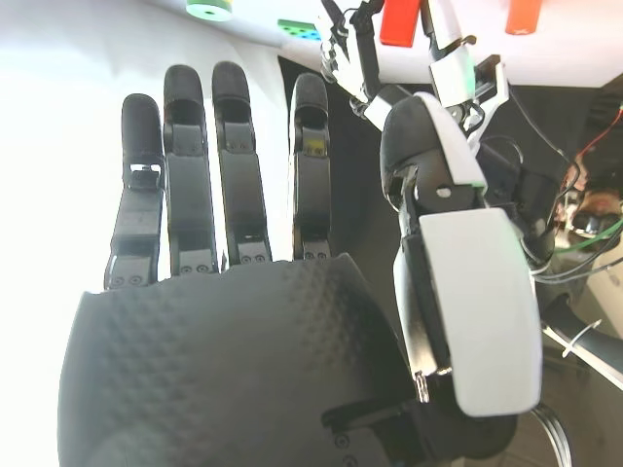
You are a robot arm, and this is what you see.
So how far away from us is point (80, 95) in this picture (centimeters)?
37.4 cm

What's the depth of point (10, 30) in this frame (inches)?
11.7 in

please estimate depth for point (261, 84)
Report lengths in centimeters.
60.0 cm

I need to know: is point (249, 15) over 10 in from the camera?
yep

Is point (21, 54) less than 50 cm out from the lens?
yep

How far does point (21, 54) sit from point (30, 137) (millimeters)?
87 mm

